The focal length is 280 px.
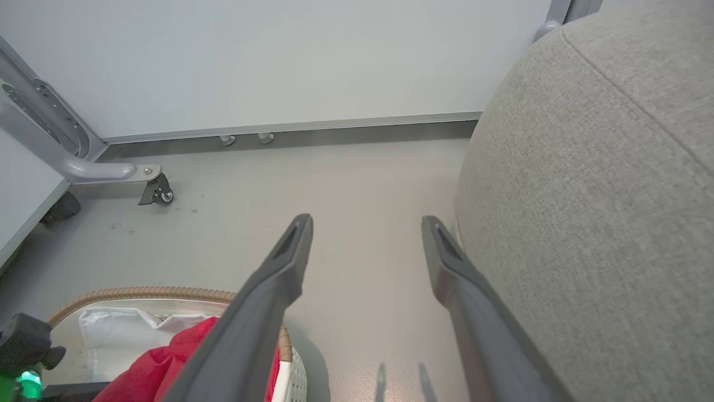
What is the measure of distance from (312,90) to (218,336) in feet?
1.71

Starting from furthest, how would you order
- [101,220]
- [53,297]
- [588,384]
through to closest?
[101,220]
[53,297]
[588,384]

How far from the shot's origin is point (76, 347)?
0.30 metres

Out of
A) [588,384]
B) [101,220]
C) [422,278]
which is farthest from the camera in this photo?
[101,220]

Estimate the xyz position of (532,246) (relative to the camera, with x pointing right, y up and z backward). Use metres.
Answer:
(0.108, -0.028, -0.166)

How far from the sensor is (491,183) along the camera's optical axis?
0.22 metres

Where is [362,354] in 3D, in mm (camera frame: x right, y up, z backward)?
(8, -205, -362)

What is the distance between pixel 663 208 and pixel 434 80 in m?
0.45

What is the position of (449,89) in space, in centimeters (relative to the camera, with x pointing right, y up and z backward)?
(17.3, 20.7, -50.6)

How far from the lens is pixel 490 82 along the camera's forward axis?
49.2 centimetres

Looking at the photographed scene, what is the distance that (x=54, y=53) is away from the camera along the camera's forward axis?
47.4 cm

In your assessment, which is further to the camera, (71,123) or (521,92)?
(71,123)

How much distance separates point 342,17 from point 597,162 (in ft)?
1.37

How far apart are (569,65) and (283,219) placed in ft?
1.52

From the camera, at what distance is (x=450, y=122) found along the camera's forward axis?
0.65 meters

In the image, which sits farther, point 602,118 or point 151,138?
point 151,138

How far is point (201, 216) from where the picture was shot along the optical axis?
549mm

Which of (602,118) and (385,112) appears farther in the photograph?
(385,112)

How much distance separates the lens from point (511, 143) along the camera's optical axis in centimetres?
20.1

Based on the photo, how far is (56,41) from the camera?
0.46m

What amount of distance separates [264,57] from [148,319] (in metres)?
0.43

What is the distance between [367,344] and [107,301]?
31.3 centimetres

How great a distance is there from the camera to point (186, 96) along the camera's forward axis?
0.54m
